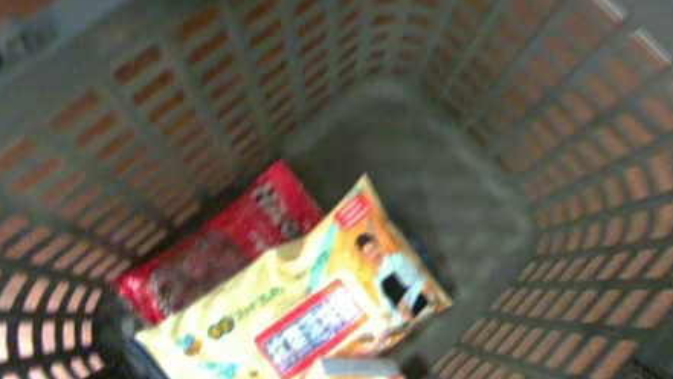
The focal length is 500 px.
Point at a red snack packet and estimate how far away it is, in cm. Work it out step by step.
Pixel: (275, 213)
Opposite edges: (136, 309), (303, 188)
Span in pixels = √((303 − 136)² + (309 − 188)²) = 206 px
True span ≈ 16.3 cm
Depth = focal length × true span / span in pixels = 500 × 16.3 / 206 = 39.6 cm
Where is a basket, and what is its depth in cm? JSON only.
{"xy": [594, 130], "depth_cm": 34.4}
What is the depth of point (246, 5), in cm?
26.5
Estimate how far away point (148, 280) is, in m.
0.387
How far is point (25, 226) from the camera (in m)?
0.268
